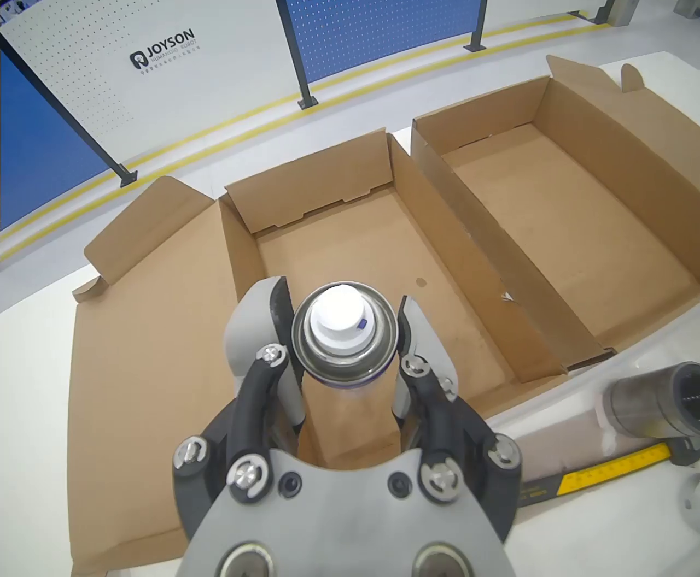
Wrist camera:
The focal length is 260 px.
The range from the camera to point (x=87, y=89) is fifty-five inches.
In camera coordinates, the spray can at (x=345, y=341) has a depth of four inches.
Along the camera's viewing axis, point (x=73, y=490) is ten inches out.
